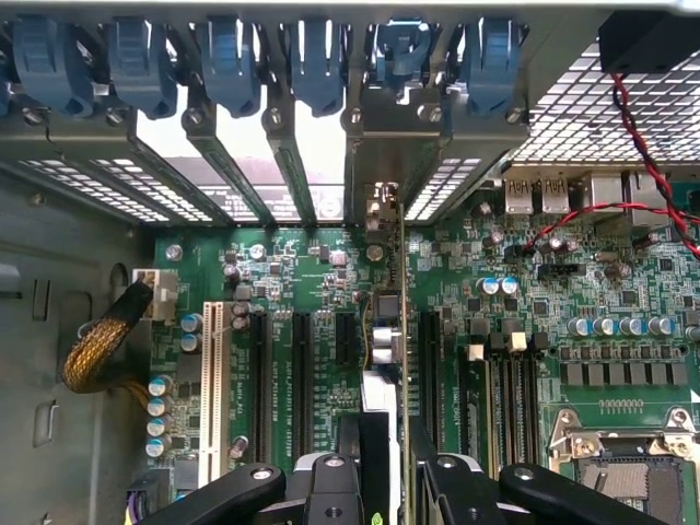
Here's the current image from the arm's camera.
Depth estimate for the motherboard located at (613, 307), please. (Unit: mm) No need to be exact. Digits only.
215
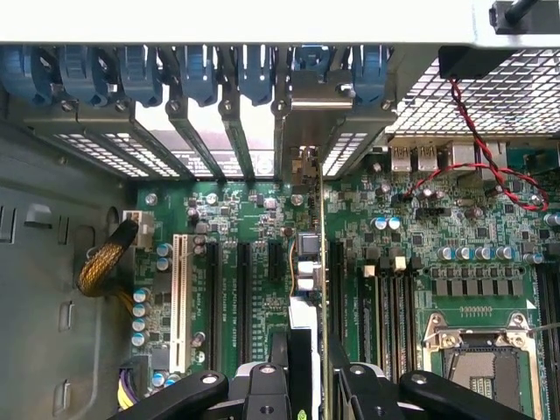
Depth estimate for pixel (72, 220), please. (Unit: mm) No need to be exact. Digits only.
175
